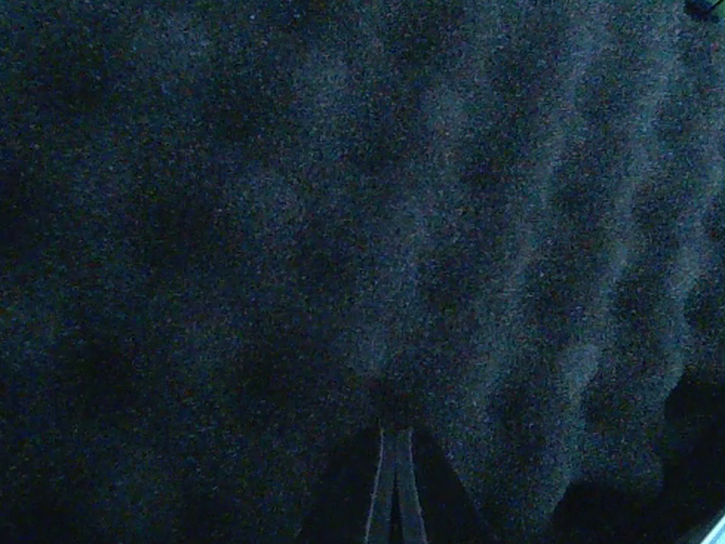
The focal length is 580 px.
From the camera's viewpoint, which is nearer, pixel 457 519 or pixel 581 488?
pixel 457 519

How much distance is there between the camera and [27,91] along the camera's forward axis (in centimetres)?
9.2

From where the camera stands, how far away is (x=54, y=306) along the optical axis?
3.66 inches

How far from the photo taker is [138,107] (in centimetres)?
9.7

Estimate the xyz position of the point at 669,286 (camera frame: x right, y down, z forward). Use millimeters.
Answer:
(73, 4, 134)

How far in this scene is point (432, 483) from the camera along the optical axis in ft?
0.238

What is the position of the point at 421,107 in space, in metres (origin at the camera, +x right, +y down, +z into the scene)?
(0.012, -0.033, 0.114)

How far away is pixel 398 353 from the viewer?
0.363ft

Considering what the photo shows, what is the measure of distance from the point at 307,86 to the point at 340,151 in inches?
0.52

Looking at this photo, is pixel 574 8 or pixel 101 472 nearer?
pixel 101 472

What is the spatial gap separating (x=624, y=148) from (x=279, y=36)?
8.1 centimetres

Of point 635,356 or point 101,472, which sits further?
point 635,356

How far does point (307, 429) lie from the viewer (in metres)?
0.105

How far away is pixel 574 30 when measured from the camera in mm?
126

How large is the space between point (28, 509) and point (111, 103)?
6.5 centimetres

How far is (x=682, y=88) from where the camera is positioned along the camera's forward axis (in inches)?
5.32

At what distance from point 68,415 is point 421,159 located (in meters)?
0.076

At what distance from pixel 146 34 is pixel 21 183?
0.031m

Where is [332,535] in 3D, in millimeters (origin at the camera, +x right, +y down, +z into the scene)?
(-3, 27, 61)

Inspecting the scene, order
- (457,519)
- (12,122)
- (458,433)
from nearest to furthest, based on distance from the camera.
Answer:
(457,519)
(12,122)
(458,433)

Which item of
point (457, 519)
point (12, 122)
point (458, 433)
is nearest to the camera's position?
point (457, 519)

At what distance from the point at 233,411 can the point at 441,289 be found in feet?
0.148

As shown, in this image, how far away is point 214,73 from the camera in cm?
10.1
